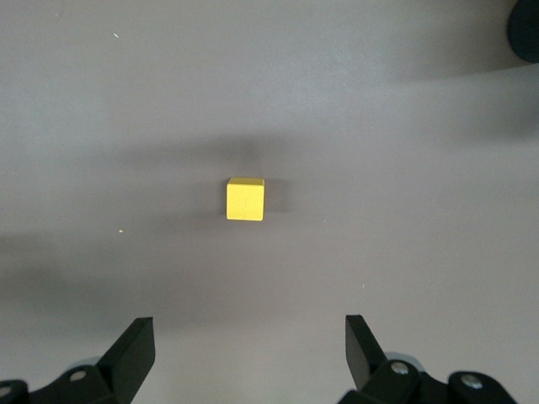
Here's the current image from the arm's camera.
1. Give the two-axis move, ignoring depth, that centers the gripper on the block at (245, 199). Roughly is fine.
Left: 2 cm, up: 3 cm
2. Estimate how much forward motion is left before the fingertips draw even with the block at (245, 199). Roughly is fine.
28 cm
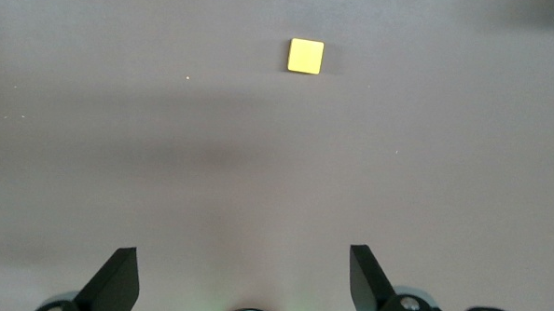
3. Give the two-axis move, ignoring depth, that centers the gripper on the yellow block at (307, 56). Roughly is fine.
Right: 8 cm, up: 11 cm
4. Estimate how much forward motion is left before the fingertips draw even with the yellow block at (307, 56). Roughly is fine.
42 cm
